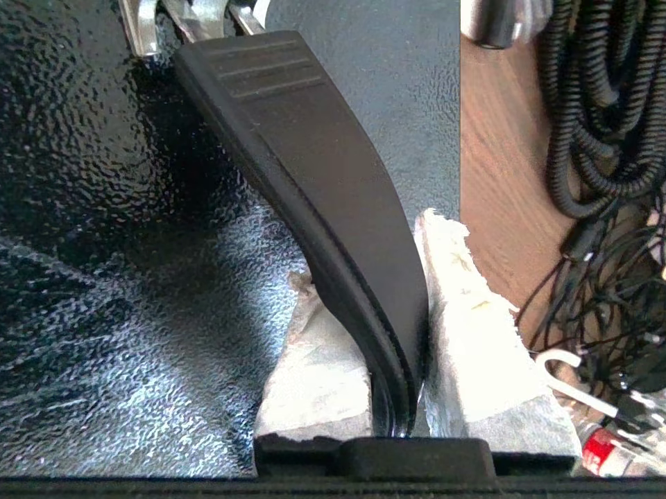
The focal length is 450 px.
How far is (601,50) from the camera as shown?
436mm

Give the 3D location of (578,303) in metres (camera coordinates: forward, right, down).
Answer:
(0.708, 0.399, 0.087)

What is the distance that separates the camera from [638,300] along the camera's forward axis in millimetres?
797

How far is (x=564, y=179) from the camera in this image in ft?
1.70

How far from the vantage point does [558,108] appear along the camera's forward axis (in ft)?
1.55

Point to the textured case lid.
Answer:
(44, 242)

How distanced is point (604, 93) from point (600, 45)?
0.167 feet

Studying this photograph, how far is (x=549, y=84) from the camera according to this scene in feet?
1.49

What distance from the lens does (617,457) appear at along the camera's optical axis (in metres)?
0.67

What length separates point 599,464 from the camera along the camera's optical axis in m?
0.69

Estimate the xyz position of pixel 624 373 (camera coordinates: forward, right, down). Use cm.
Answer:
(87.3, 58.9, 25.2)

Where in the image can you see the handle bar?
(314, 188)

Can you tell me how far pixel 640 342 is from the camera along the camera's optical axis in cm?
87.7
